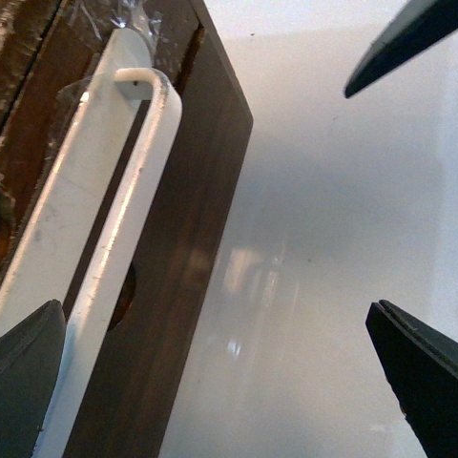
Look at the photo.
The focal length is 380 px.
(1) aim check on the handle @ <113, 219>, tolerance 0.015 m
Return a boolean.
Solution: False
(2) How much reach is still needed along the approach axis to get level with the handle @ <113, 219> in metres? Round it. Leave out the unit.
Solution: 0.04
